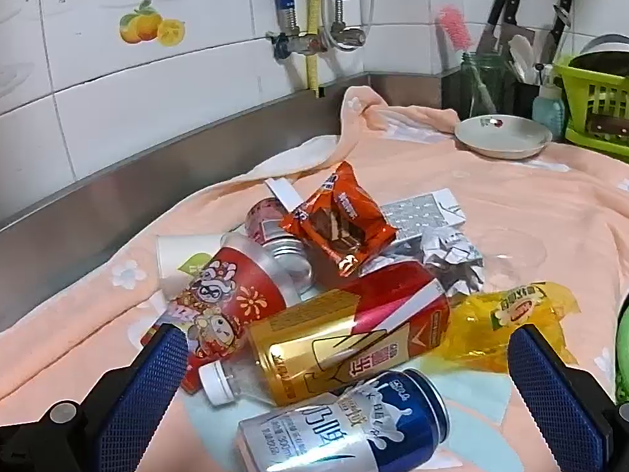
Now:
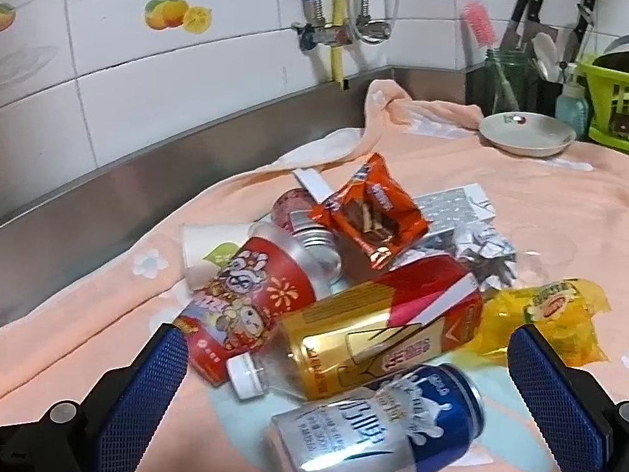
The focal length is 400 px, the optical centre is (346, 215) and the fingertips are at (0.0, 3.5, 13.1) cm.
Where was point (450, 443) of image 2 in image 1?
[413, 448]
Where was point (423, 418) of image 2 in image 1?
[384, 423]
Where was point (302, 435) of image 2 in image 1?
[265, 440]
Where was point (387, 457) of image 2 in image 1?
[350, 461]
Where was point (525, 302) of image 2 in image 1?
[493, 306]
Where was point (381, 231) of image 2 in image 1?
[348, 239]
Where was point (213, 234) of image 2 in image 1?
[186, 245]
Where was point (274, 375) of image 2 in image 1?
[246, 382]
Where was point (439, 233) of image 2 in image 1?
[408, 239]
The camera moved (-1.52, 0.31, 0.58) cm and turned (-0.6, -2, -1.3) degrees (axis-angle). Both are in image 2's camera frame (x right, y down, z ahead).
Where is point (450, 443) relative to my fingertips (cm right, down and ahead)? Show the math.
Match in image 1: (413, 448)
Lens distortion: too large to triangulate
Depth ≈ 18.0 cm
Right of the camera ≈ 5.4 cm
Down from the camera ≈ 12.0 cm
From the fingertips = (right, down, depth) − fingertips = (5.4, 12.0, 18.0) − (0.0, 3.5, 13.1) = (5.4, 8.5, 4.9) cm
Would the fingertips close on that exact spot? no
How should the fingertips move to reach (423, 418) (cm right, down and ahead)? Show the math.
Match in image 1: (384, 423)
Lens distortion: too large to triangulate
Depth ≈ 18.1 cm
Right of the camera ≈ 3.9 cm
Down from the camera ≈ 10.3 cm
From the fingertips = (right, down, depth) − fingertips = (3.9, 10.3, 18.1) − (0.0, 3.5, 13.1) = (3.9, 6.8, 5.0) cm
Would the fingertips close on that exact spot? no
